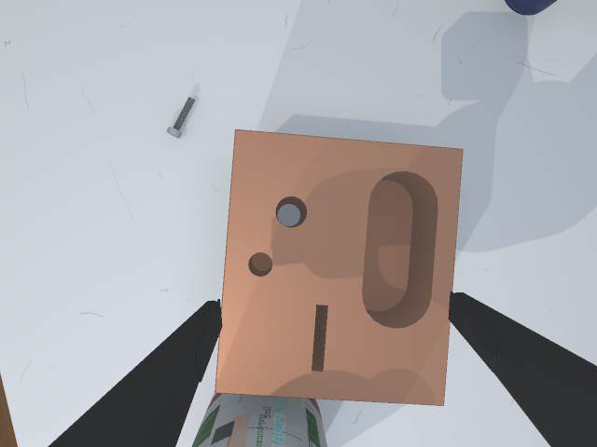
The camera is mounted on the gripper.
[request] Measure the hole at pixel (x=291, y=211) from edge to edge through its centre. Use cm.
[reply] 1.3
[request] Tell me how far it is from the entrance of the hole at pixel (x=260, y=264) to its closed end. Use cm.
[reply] 1.7
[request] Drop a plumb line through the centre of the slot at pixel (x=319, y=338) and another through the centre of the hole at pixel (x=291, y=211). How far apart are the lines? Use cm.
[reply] 5.2
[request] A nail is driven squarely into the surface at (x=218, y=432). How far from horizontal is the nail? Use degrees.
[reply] 0
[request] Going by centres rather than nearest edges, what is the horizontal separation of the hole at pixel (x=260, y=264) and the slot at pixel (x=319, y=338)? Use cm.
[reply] 3.8
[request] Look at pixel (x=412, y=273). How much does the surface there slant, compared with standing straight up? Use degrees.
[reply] 1
